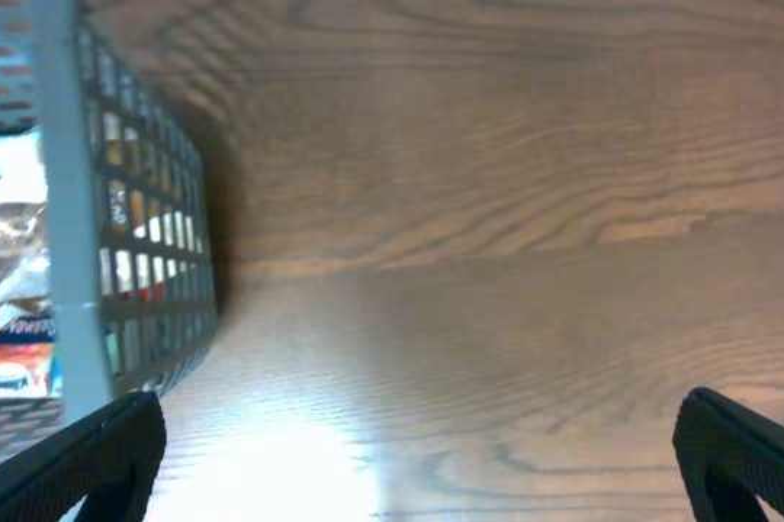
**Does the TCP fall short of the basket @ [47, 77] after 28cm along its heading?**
nope

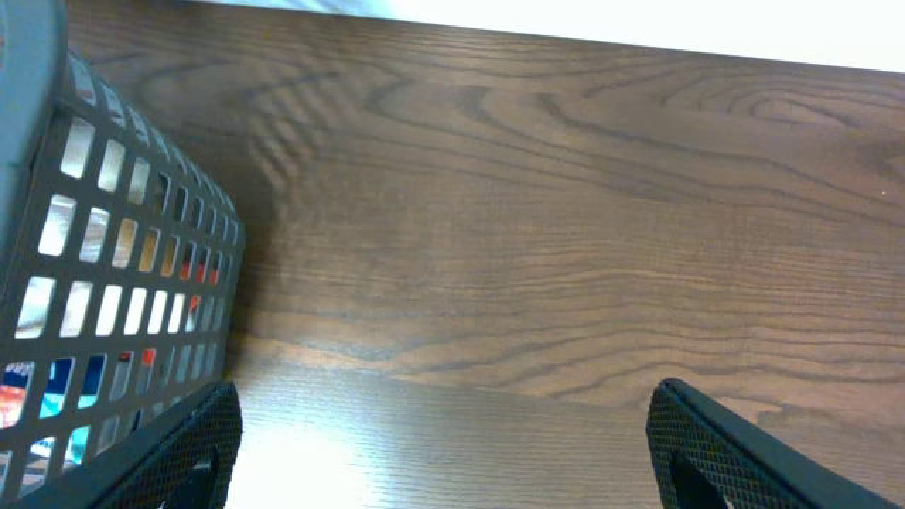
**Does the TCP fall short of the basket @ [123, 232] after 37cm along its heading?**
nope

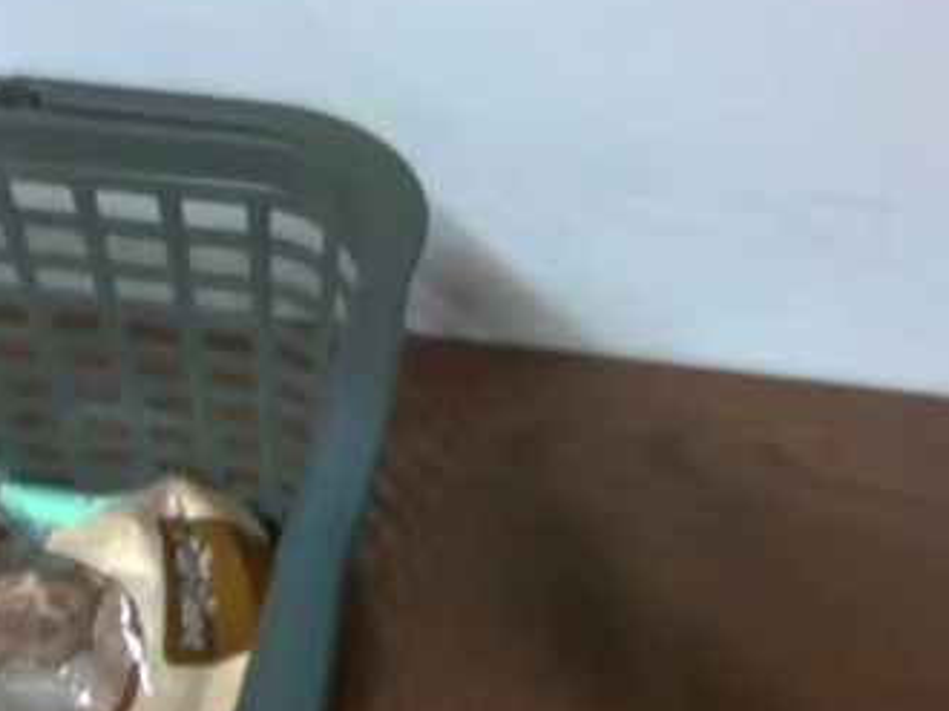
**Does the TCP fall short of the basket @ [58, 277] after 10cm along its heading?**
yep

